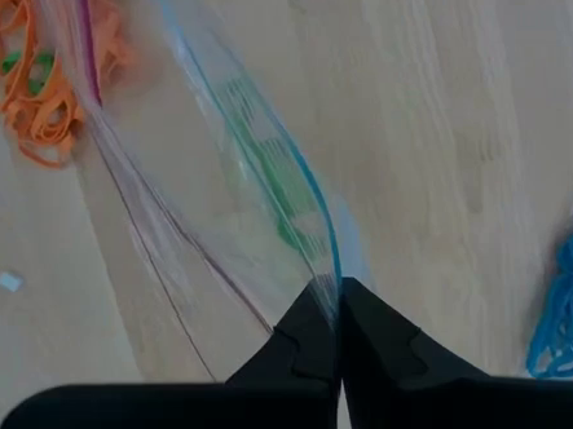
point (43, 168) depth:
29.7 cm.
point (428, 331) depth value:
30.0 cm.
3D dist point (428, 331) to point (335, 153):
14.4 cm.
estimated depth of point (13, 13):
27.9 cm.
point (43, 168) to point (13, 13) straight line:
10.3 cm.
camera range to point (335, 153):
28.6 cm.
